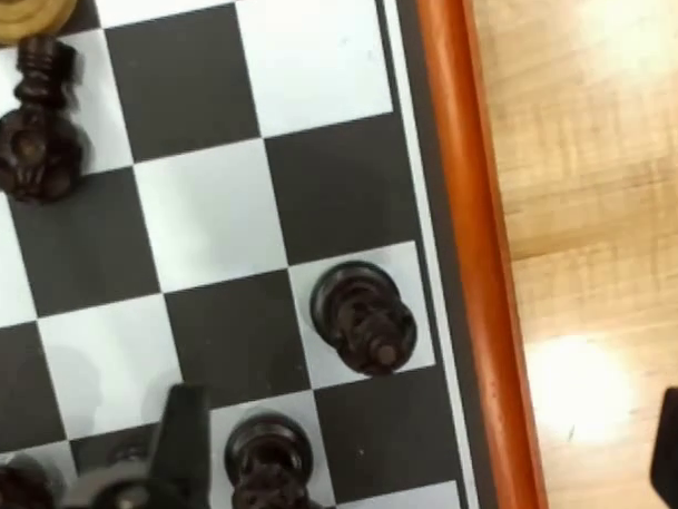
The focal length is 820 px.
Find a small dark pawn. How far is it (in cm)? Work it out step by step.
Location: (33, 140)
Edges: (32, 201), (43, 35)
Apparent size = √((43 − 32)² + (201 − 35)²) = 166 px
Actual size ≈ 4.6 cm
Distance from the camera = focal length × actual size / apparent size = 820 × 4.6 / 166 = 22.7 cm
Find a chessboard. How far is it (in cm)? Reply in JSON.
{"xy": [33, 311], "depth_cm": 25.1}
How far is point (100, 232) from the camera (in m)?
0.247
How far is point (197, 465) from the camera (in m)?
0.127
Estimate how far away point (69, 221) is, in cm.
24.7
